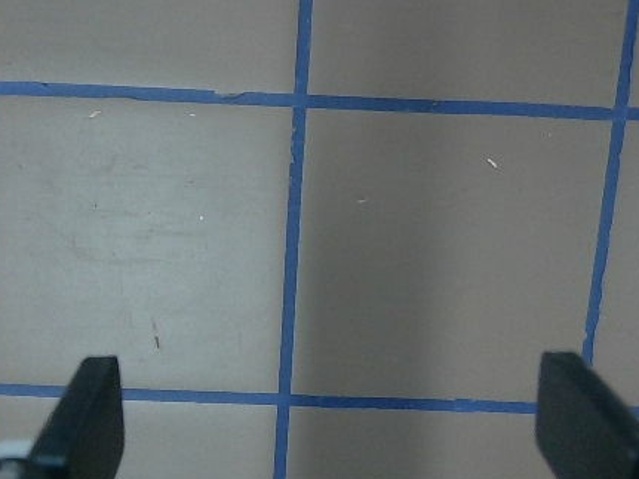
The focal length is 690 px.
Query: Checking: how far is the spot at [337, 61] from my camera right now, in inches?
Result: It's about 19.8 in away.
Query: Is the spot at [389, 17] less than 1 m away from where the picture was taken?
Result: Yes.
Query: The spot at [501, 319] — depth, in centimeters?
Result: The depth is 55.9 cm.
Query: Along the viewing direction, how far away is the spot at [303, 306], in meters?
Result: Close to 0.546 m.
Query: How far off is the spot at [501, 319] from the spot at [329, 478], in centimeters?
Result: I get 19.0 cm.
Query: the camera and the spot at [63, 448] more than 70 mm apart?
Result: Yes.
